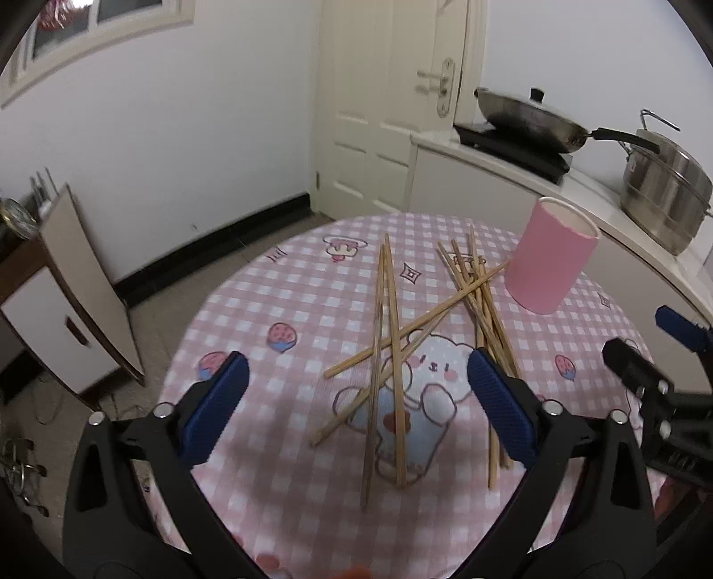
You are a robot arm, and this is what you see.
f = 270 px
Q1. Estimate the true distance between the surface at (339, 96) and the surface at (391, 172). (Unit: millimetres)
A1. 515 millimetres

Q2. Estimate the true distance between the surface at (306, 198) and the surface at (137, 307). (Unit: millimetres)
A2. 1262 millimetres

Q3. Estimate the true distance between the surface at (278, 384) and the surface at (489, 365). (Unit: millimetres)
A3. 155 millimetres

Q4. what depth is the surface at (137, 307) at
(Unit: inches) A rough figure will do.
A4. 42 inches

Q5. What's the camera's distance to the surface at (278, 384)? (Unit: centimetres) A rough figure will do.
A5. 19 centimetres

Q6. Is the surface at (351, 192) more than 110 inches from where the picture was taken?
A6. no

